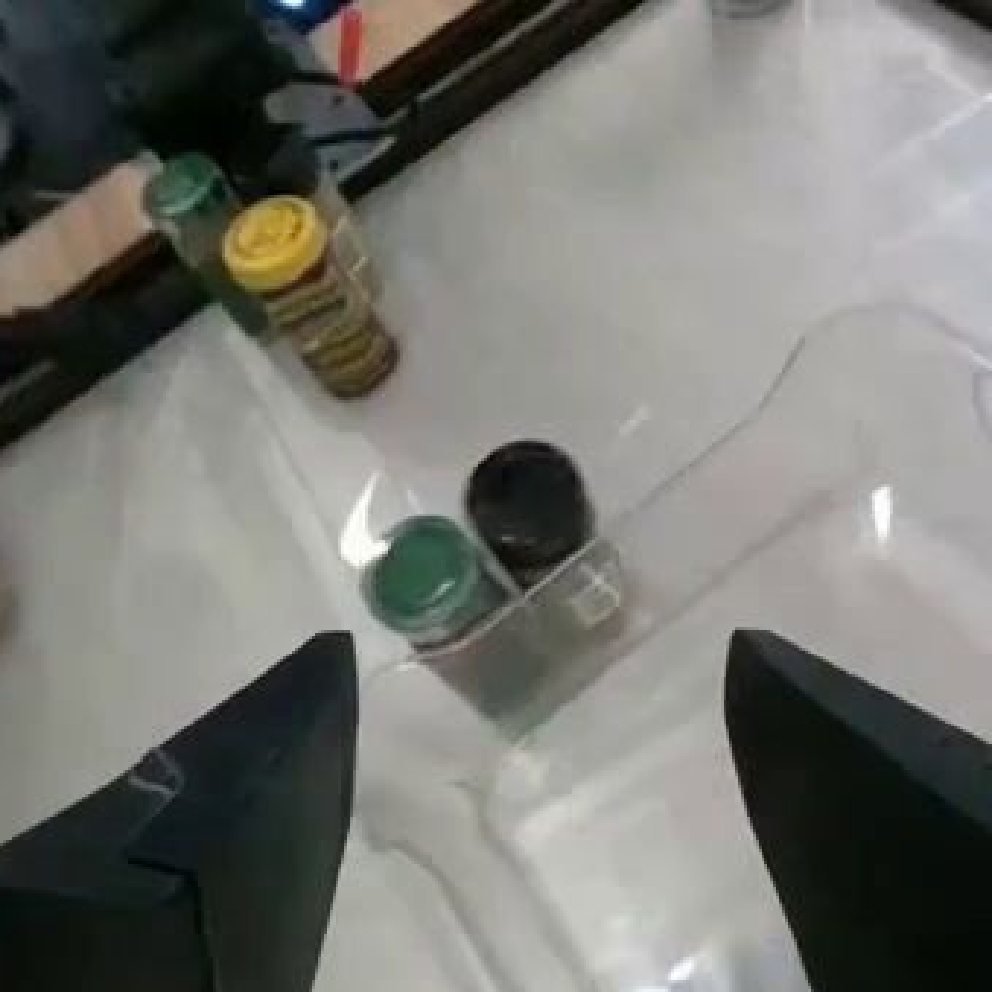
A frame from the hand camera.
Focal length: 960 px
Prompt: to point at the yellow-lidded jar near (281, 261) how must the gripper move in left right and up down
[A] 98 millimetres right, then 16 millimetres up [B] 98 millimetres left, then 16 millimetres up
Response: [B]

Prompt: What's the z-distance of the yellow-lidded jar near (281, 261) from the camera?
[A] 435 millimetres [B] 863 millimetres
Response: [A]

